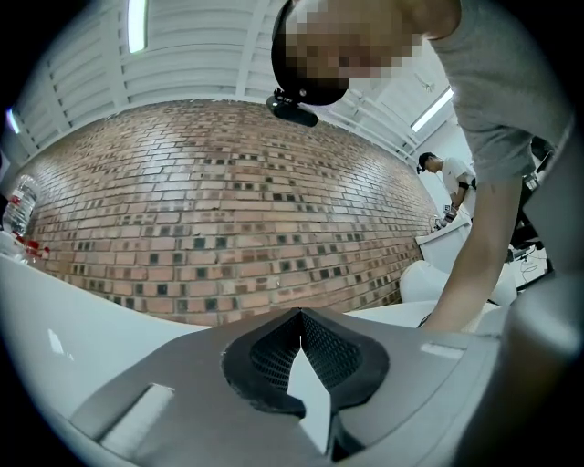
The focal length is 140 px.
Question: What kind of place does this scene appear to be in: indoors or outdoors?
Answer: Indoors

Question: closer to camera: the point at [336, 180] or the point at [332, 240]?
Answer: The point at [332, 240].

Question: In this photo, does the point at [271, 231] lie less than 200 centimetres from the point the shot was taken from?
Answer: Yes.

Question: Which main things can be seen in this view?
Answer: Two people in dark caps, a patterned wall, a black gripper, white furniture, ceiling lights and a clear plastic bottle.

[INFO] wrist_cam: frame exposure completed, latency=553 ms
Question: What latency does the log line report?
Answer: 553 ms

Question: Let me check the distance from the brick wall at [211, 191] to the point at [396, 179]. Round it. Spell it out.
Answer: Two hundred one centimetres.

Question: In this picture, how far from the camera is the brick wall at [211, 191]? Round it. Spell it out.
Answer: Fifty-nine centimetres.

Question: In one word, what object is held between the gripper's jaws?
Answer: Nothing

